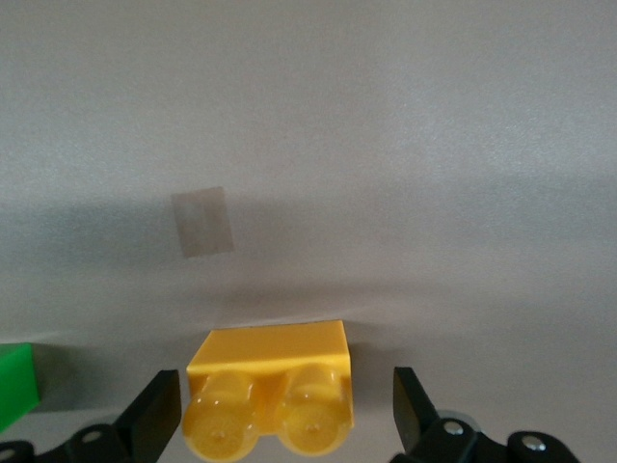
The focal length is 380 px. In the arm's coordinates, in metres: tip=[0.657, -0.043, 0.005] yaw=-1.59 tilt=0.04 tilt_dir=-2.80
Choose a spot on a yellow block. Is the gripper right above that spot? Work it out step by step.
Yellow block: pixel (262, 380)
Where the gripper would land: (288, 376)
Error right in the picture ≈ -0.009 m
Error up in the picture ≈ 0.008 m
Picture right, in the arm's axes = (cos(yaw), sin(yaw)) = (cos(-1.59), sin(-1.59)) = (-0.019, -1.000)
Picture up, in the arm's axes = (-sin(yaw), cos(yaw)) = (1.000, -0.019)
Move = error right × picture right + error up × picture up = -0.009 × (-0.019, -1.000) + 0.008 × (1.000, -0.019) = (0.008, 0.009) m
Target = tip + move = (0.657, -0.043) + (0.008, 0.009) = (0.665, -0.034) m
Distance to move = √(0.008² + 0.009²) = 0.012 m
Lined up (within 0.02 m)? 0.012 < 0.02, so yes
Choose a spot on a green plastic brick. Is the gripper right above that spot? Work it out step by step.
Green plastic brick: pixel (17, 380)
Where the gripper would land: (288, 376)
Error right in the picture ≈ -0.122 m
Error up in the picture ≈ -0.001 m
Picture right, in the arm's axes = (cos(yaw), sin(yaw)) = (cos(-1.59), sin(-1.59)) = (-0.019, -1.000)
Picture up, in the arm's axes = (-sin(yaw), cos(yaw)) = (1.000, -0.019)
Move = error right × picture right + error up × picture up = -0.122 × (-0.019, -1.000) + (-0.001) × (1.000, -0.019) = (0.001, 0.122) m
Target = tip + move = (0.657, -0.043) + (0.001, 0.122) = (0.658, 0.079) m
Distance to move = √(0.001² + 0.122²) = 0.122 m
Lined up (within 0.02 m)? 0.122 ≥ 0.02, so no
